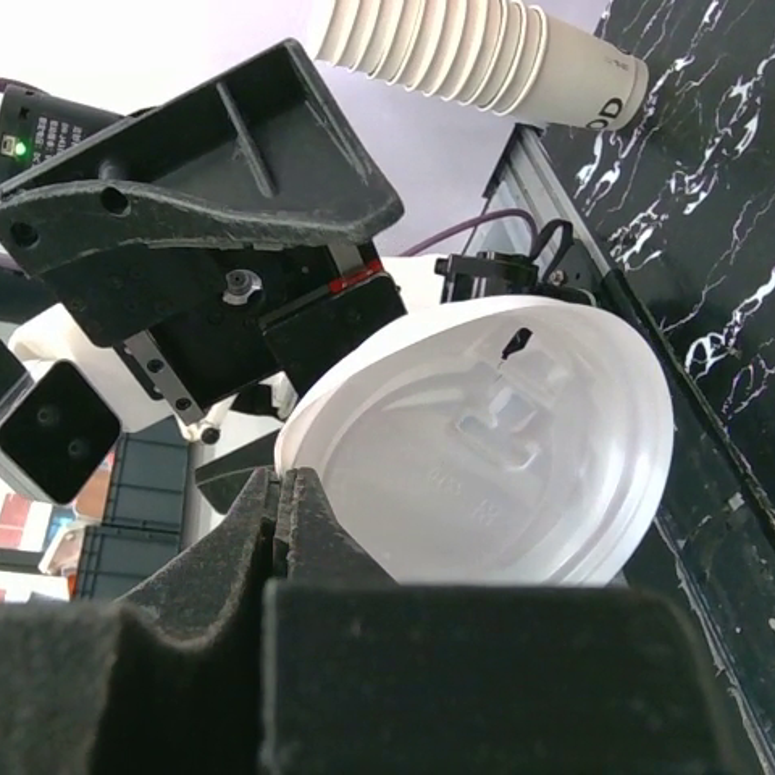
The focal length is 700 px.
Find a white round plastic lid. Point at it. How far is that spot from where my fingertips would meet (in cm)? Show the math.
Where the fingertips would meet: at (282, 477), depth ~ 14.9 cm
White round plastic lid: at (486, 456), depth ~ 15.8 cm
Ahead = object depth - fingertip depth = 15.8 - 14.9 = 0.9 cm
Right of the fingertips ~ 4.6 cm
Down from the fingertips ~ -0.4 cm
Distance = sqrt(ahead**2 + right**2 + down**2) = sqrt(0.9**2 + 4.6**2 + (-0.4)**2) = 4.7 cm
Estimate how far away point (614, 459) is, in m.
0.16
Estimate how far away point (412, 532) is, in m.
0.16
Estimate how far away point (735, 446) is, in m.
0.45
